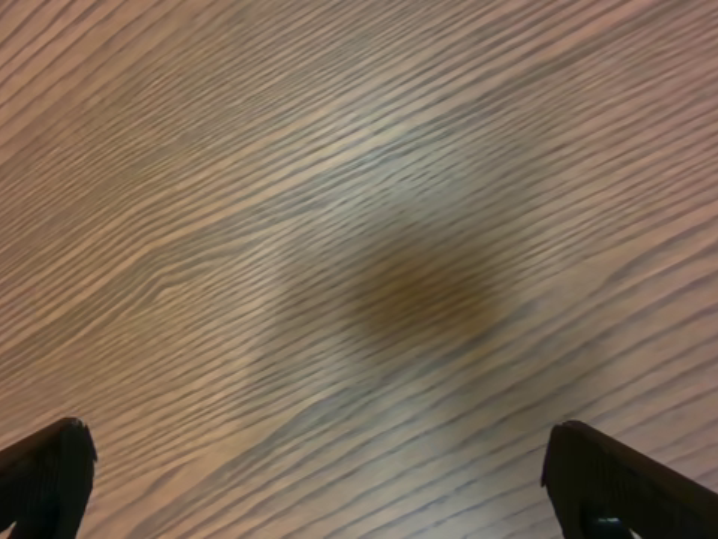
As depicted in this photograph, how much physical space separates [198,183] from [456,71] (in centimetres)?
12.8

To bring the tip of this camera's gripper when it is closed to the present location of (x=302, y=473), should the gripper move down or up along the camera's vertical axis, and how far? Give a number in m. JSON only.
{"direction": "down", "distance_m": 0.065}

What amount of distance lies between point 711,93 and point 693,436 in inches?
5.53

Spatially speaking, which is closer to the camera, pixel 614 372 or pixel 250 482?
pixel 614 372

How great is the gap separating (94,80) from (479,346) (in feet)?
0.736

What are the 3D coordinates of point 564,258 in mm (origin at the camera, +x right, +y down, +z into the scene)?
(87, -5, 214)

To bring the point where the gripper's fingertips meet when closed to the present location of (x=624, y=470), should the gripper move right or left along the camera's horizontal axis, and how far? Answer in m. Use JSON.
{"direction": "right", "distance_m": 0.048}

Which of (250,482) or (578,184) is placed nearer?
(578,184)

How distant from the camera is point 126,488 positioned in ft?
0.804

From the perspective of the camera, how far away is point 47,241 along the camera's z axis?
239 millimetres

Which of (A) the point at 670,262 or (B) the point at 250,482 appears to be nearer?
(A) the point at 670,262

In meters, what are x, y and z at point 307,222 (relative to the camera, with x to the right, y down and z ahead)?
(-0.024, -0.022, 0.224)

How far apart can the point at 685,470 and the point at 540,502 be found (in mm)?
60

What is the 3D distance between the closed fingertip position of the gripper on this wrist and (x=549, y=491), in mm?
46

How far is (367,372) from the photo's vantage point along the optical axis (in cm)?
22.7

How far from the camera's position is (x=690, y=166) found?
20.6cm

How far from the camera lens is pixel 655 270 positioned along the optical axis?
21.1 cm

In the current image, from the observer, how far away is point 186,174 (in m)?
0.228

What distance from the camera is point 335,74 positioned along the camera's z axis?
8.57 inches

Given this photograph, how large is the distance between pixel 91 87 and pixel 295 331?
15.8 cm

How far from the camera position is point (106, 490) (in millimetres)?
246

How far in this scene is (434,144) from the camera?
216 mm

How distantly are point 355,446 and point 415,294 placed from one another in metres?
0.078

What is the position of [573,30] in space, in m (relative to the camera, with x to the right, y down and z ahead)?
(0.088, -0.099, 0.207)

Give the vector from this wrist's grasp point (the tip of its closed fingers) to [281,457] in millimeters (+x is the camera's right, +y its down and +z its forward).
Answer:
(-30, 57, 140)
